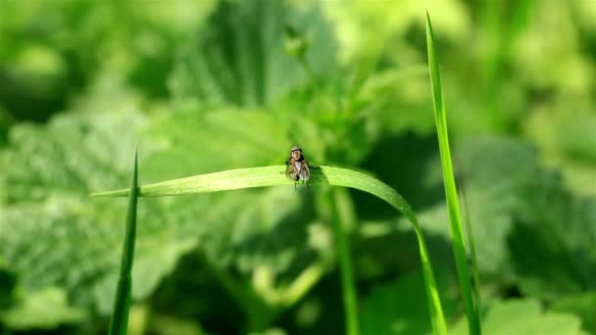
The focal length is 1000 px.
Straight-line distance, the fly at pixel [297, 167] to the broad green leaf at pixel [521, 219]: 6.8 cm.
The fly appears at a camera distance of 16.9 cm.
